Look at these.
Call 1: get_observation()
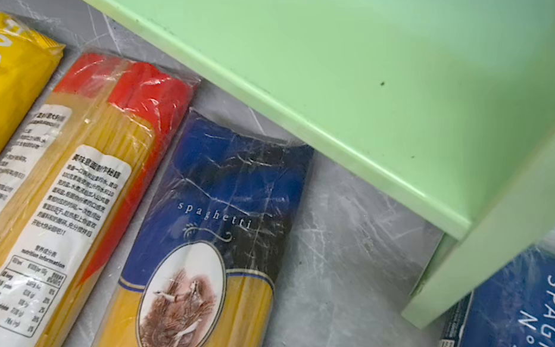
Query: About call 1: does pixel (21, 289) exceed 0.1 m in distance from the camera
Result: yes
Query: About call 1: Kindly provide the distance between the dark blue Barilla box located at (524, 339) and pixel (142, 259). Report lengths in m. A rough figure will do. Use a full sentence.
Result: The real-world distance between the dark blue Barilla box located at (524, 339) and pixel (142, 259) is approximately 0.19 m.
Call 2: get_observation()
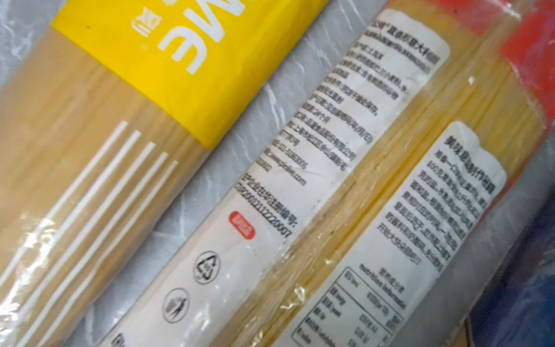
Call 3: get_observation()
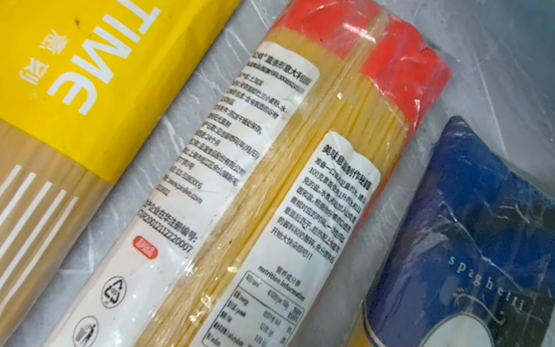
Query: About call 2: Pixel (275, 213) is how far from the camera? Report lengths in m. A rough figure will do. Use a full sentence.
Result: The estimated depth of pixel (275, 213) from the camera is 0.14 m.
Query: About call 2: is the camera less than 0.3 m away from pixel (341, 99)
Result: yes
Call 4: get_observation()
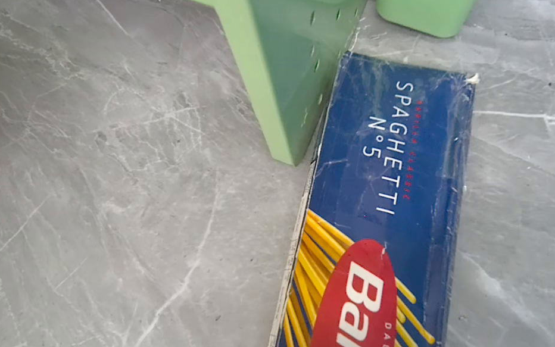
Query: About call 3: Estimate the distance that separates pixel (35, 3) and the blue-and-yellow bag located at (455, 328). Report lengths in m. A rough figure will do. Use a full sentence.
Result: A straight line from pixel (35, 3) to the blue-and-yellow bag located at (455, 328) would be 0.21 m long.
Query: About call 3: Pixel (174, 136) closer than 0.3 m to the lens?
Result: yes
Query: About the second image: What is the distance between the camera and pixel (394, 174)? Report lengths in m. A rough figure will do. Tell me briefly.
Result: From the lens, pixel (394, 174) is about 0.14 m away.
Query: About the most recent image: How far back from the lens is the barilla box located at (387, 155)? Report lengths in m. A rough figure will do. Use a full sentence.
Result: Seen from the camera, the barilla box located at (387, 155) lies at a depth of 0.18 m.
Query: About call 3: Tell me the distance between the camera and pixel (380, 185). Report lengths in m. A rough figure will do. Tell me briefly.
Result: From the lens, pixel (380, 185) is about 0.18 m away.
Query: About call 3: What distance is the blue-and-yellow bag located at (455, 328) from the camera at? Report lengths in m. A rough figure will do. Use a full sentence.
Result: The depth of the blue-and-yellow bag located at (455, 328) is 0.16 m.
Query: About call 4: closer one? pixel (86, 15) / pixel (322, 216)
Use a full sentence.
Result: Of pixel (86, 15) and pixel (322, 216), nearest the camera position is pixel (322, 216).
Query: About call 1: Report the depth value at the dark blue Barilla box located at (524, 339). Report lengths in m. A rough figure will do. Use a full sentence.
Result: The image puts the dark blue Barilla box located at (524, 339) at a depth of 0.17 m.
